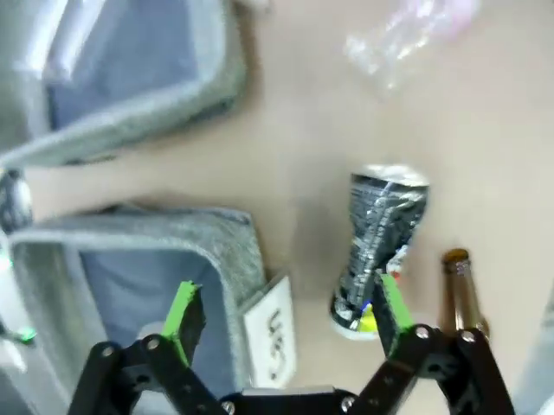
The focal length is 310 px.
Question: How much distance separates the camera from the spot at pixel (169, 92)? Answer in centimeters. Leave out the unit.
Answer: 15.4

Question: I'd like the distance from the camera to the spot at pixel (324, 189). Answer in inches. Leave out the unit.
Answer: 10.0

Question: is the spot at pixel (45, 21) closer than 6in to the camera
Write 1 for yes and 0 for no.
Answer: 0

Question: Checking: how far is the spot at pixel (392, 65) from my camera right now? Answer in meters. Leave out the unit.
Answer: 0.220

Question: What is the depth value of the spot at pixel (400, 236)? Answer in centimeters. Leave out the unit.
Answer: 20.5

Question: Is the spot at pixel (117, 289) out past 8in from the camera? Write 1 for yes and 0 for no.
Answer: 1

